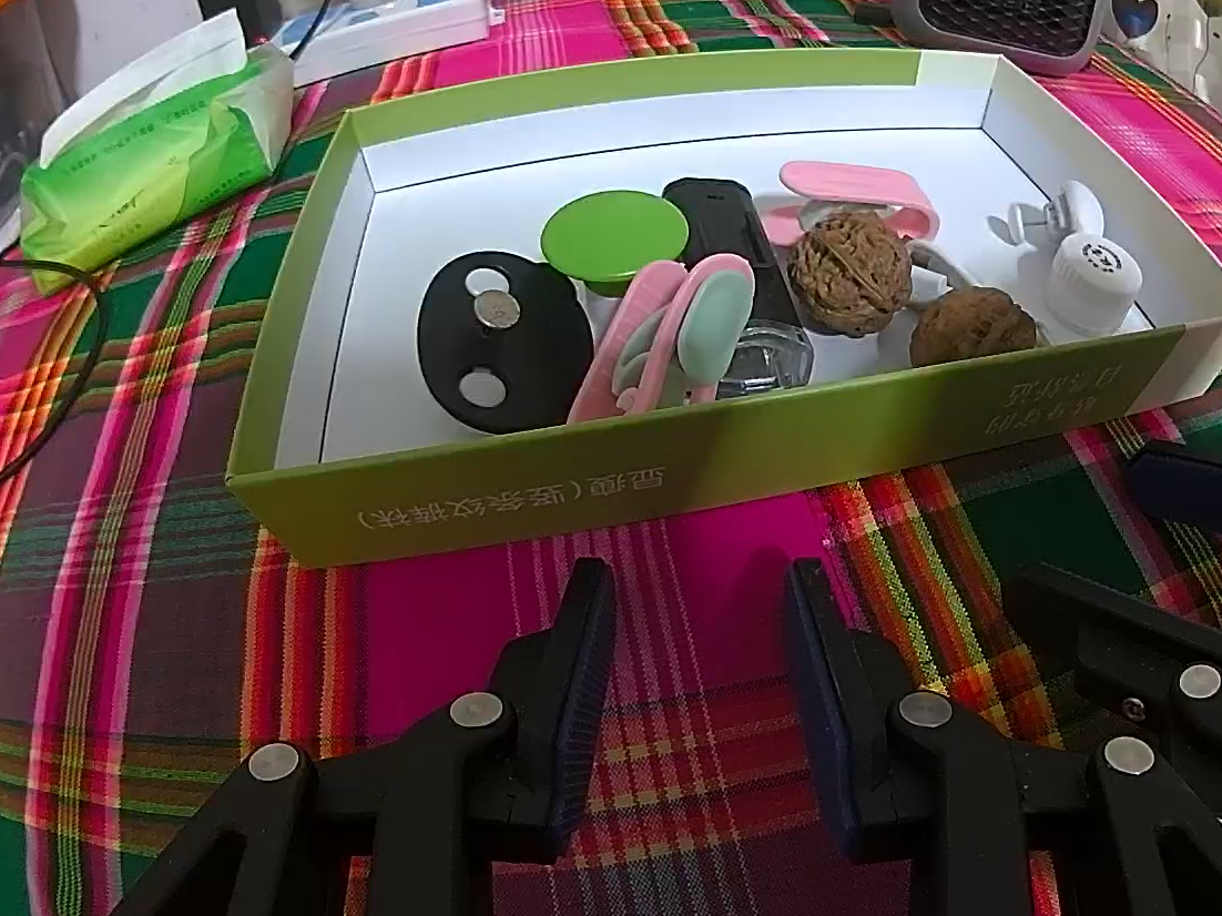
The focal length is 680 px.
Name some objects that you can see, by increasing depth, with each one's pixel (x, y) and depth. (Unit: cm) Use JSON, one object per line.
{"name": "pink clip", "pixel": [657, 284], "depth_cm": 13.8}
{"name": "black oval object", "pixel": [535, 336], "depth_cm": 14.8}
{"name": "green round lid", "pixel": [601, 240], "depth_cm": 14.9}
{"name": "pink clip", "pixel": [904, 207], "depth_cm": 17.7}

